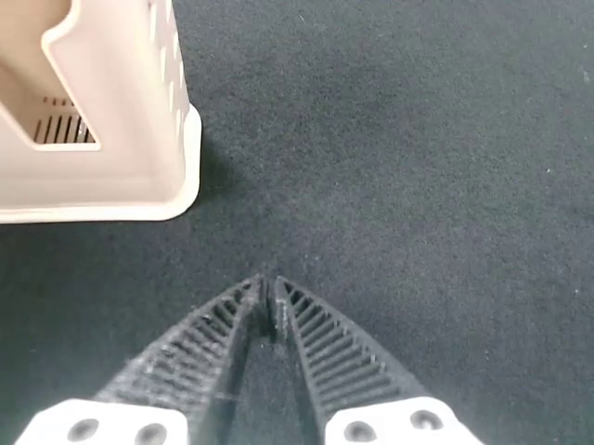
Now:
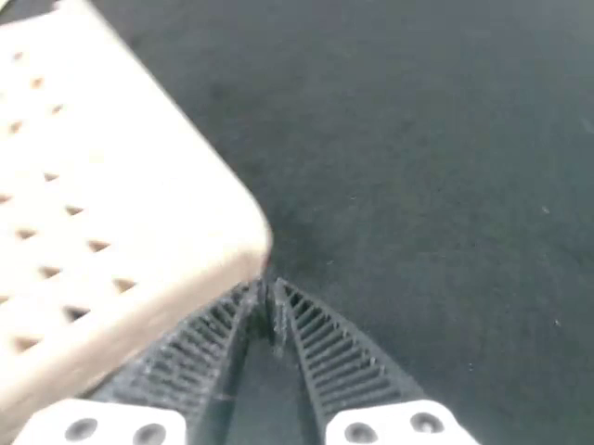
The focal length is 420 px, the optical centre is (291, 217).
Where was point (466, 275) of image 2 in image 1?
[469, 253]
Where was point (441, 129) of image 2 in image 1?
[427, 97]
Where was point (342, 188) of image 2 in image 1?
[324, 175]
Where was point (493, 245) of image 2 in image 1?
[496, 216]
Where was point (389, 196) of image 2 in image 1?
[376, 177]
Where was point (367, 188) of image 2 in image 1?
[351, 172]
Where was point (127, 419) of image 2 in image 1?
on the gripper
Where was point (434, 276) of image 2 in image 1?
[435, 259]
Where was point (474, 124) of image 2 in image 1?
[463, 87]
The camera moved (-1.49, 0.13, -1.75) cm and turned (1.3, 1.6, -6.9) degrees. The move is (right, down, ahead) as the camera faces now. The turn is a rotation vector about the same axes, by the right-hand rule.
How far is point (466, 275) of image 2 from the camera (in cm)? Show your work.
Match in image 1: (469, 253)
Lens distortion: small
With the camera's turn undone = (469, 253) rotated by (-1.3, -1.6, 6.9) degrees = (450, 282)
Parallax in x = 450 − 466 = -16 px
Pixels from centre = 450 − 291 = 159 px
Depth = (focal length × move right − pixels from centre × move ahead) / parallax = (420 × (-1.49) − 159 × (-1.75)) / (-16) = (-625.8 − (-278.25)) / (-16) = -347.55 / (-16) = 21.7 cm
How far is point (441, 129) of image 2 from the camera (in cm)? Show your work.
Match in image 1: (427, 97)
Lens distortion: small
With the camera's turn undone = (427, 97) rotated by (-1.3, -1.6, 6.9) degrees = (426, 124)
Parallax in x = 426 − 441 = -15 px
Pixels from centre = 426 − 291 = 135 px
Depth = (focal length × move right − pixels from centre × move ahead) / parallax = (420 × (-1.49) − 135 × (-1.75)) / (-15) = (-625.8 − (-236.25)) / (-15) = -389.55 / (-15) = 26.0 cm
